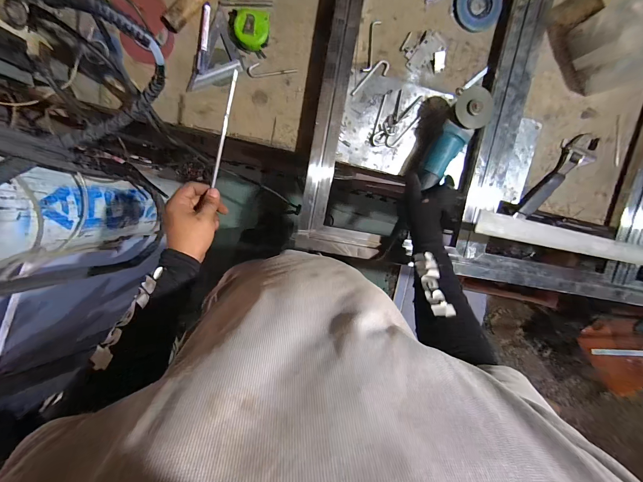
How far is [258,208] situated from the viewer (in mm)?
1316

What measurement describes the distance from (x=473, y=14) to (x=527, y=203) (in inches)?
16.41

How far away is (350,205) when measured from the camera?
1.413 m

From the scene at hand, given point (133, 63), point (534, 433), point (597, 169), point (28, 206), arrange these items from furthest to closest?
1. point (597, 169)
2. point (133, 63)
3. point (28, 206)
4. point (534, 433)

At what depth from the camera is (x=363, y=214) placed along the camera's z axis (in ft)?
4.625

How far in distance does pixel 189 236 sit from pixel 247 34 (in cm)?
40.8

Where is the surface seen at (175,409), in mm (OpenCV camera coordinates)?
(-92, 107, 174)

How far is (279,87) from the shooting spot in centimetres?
57.5

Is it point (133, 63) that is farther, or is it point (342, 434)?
point (133, 63)

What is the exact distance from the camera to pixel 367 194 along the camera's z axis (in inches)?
53.37

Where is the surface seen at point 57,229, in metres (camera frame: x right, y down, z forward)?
(-0.539, -0.023, 0.560)

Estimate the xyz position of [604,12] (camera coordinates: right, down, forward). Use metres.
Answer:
(0.507, -0.410, 0.493)

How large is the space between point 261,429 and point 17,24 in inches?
22.39

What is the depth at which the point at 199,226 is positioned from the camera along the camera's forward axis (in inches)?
16.34

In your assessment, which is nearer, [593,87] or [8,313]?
[593,87]

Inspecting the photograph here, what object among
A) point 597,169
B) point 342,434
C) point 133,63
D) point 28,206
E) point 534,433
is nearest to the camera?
point 342,434

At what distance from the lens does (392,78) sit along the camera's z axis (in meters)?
0.579

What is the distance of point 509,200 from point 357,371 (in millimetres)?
613

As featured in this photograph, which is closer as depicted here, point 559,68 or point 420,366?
point 420,366

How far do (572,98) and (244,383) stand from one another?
81.9 cm

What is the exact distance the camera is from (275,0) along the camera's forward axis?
54.5cm

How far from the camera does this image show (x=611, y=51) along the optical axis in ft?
1.691

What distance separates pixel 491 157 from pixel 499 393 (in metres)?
0.520
